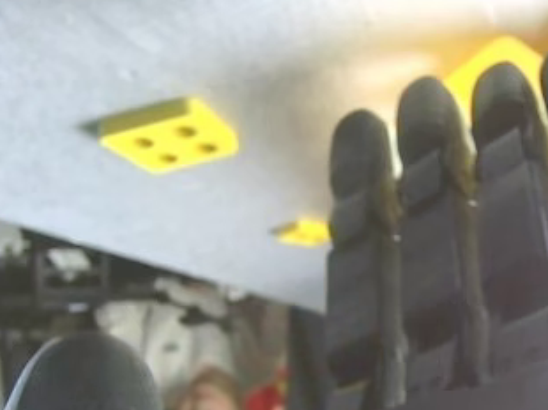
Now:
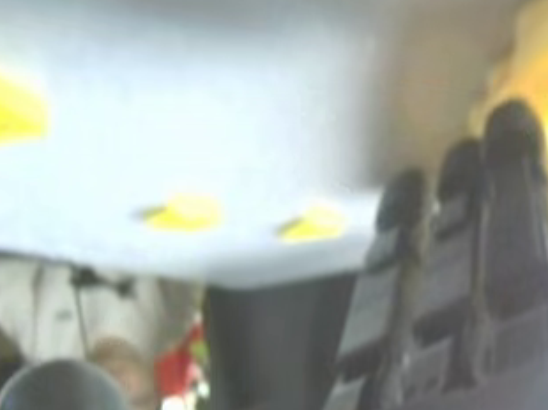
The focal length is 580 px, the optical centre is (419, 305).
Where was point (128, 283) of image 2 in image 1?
[228, 320]
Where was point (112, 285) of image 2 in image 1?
[216, 321]
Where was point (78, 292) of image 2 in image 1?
[185, 328]
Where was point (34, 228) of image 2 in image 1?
[192, 244]
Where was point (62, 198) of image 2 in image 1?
[222, 215]
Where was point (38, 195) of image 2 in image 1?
[205, 212]
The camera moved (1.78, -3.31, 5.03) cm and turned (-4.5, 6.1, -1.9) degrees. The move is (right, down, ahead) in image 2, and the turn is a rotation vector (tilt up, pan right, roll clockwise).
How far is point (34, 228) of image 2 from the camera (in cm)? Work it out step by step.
In image 1: (192, 244)
Lens distortion: small
Corrected for the turn = (192, 244) rotated by (4.5, -6.1, 1.9) degrees = (117, 184)
Shift in x = 117 - 34 = 83 px
Pixels from centre = 117 - 419 = -302 px
Depth = (focal length * move right - pixels from centre * move ahead) / shift = (580 * 1.78 - (-302) * 5.03) / 83 = (1032.4 - (-1519.06)) / 83 = 2551.46 / 83 = 30.7 cm
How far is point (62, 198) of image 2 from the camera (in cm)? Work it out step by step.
In image 1: (222, 215)
Lens distortion: small
Corrected for the turn = (222, 215) rotated by (4.5, -6.1, 1.9) degrees = (150, 155)
Shift in x = 150 - 62 = 88 px
Pixels from centre = 150 - 419 = -269 px
Depth = (focal length * move right - pixels from centre * move ahead) / shift = (580 * 1.78 - (-269) * 5.03) / 88 = (1032.4 - (-1353.07)) / 88 = 2385.47 / 88 = 27.1 cm
